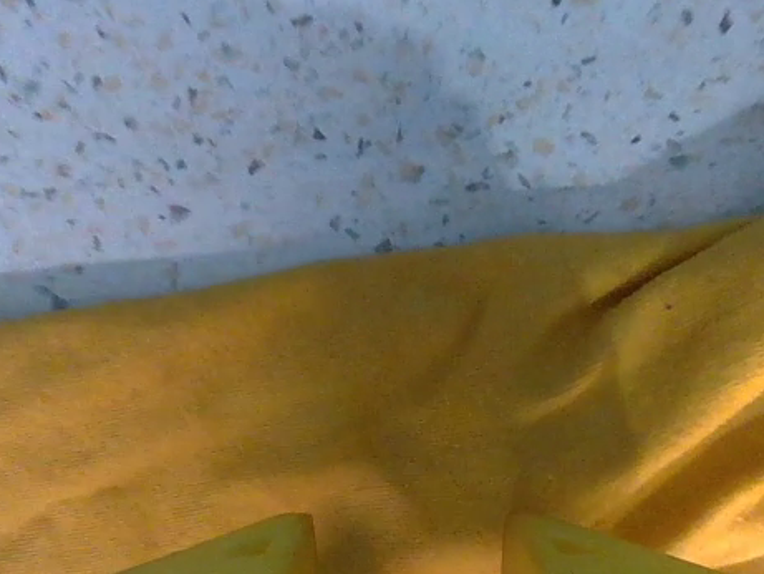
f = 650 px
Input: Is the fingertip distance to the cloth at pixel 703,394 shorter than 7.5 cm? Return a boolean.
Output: true
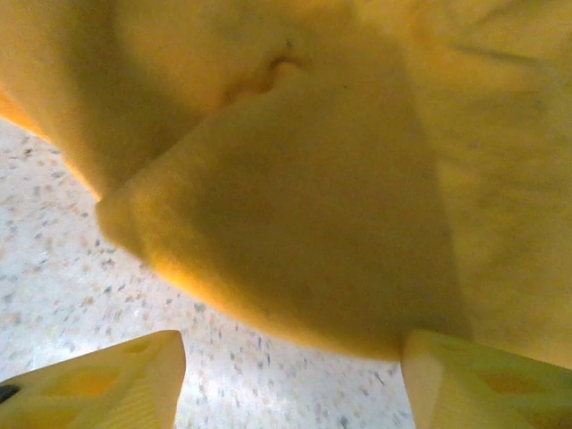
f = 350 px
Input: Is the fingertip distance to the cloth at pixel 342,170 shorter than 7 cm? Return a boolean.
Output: true
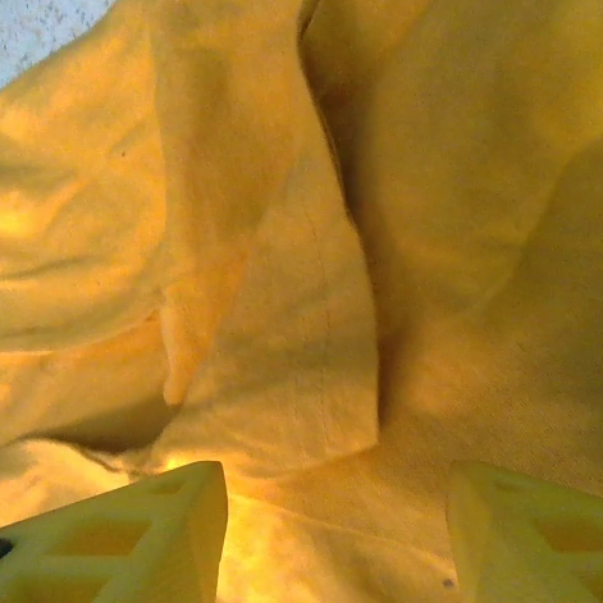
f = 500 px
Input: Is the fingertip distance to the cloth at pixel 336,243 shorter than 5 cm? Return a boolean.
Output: false
